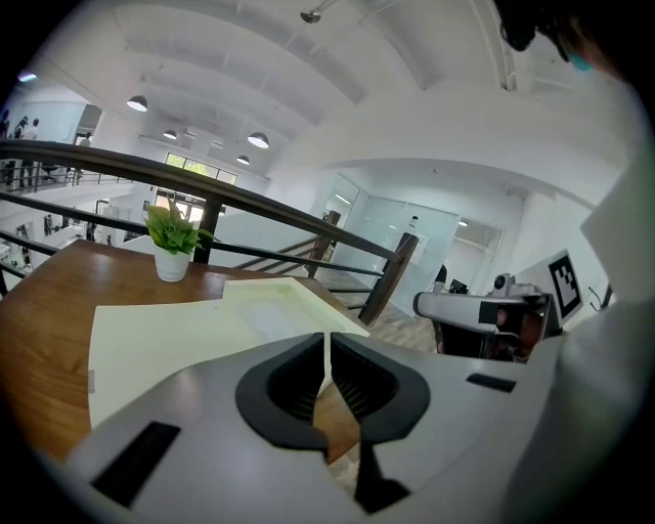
Let me know the depth of the spot at pixel x=358, y=209. Round it.
Answer: 423 cm
Let me know the depth of the spot at pixel x=237, y=201. Round it.
Answer: 50 cm
Let me know the depth of the spot at pixel x=443, y=303. Round it.
Answer: 12 cm
Let me know the depth of the spot at pixel x=442, y=142. Round it.
Answer: 126 cm
Let me know the depth of the spot at pixel x=418, y=182. Round it.
Answer: 292 cm
Let me know the depth of the spot at pixel x=395, y=230. Round it.
Answer: 355 cm
Taking 40 cm as the threshold, is the spot at pixel x=200, y=320 beyond it from the camera?
Answer: no
